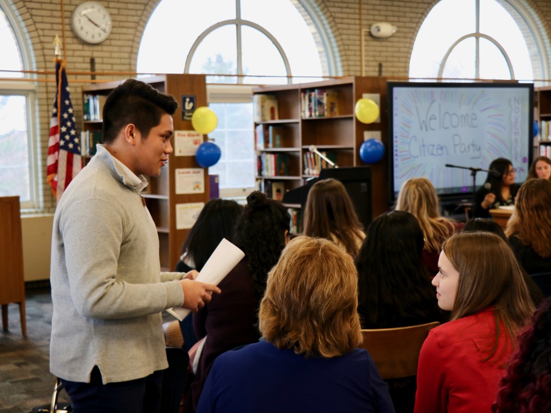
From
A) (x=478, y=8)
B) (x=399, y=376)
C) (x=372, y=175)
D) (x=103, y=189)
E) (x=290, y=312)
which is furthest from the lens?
(x=478, y=8)

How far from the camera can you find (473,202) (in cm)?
635

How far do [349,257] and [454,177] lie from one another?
6586mm

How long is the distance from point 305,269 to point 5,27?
7.43 metres

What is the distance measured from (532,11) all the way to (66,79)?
8813 millimetres

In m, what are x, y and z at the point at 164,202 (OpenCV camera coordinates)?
(-1.13, -0.04, 6.62)

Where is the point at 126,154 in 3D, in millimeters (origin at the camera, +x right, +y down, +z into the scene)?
(-421, -147, 1836)

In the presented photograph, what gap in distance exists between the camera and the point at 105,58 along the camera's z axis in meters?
8.11

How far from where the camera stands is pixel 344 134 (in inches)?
294

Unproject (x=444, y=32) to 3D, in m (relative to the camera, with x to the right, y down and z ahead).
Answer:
(2.88, -2.96, 10.94)

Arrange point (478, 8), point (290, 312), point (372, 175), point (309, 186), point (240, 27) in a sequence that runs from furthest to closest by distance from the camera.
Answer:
point (478, 8), point (240, 27), point (372, 175), point (309, 186), point (290, 312)

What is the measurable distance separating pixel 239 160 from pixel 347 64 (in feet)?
7.48

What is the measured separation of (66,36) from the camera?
785 centimetres

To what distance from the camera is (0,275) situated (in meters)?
5.30

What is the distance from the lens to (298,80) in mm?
9768

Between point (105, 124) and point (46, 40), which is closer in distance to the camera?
point (105, 124)

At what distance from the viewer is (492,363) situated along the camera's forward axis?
5.58 feet

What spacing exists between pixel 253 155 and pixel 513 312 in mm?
7540

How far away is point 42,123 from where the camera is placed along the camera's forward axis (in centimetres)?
782

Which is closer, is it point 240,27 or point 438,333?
point 438,333

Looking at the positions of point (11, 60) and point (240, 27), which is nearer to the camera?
point (11, 60)

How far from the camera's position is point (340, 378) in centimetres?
137

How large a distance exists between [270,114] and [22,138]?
307cm
